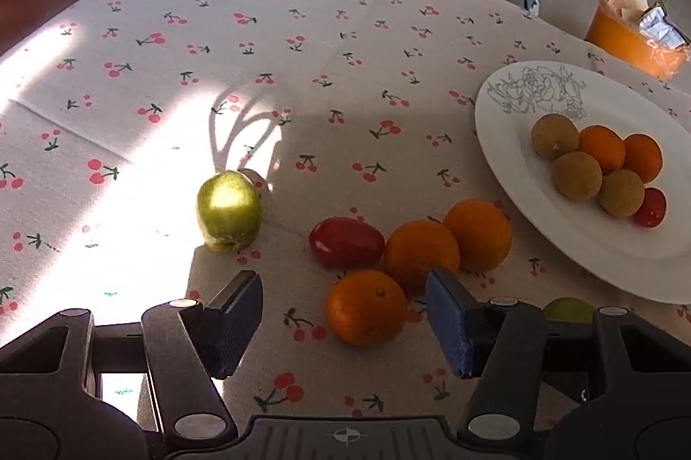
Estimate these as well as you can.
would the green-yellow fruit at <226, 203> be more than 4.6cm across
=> no
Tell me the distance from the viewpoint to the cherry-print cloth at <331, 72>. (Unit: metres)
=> 0.306
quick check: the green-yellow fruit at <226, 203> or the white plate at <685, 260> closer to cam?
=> green-yellow fruit
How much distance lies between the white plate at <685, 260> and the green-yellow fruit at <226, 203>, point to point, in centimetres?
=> 25.3
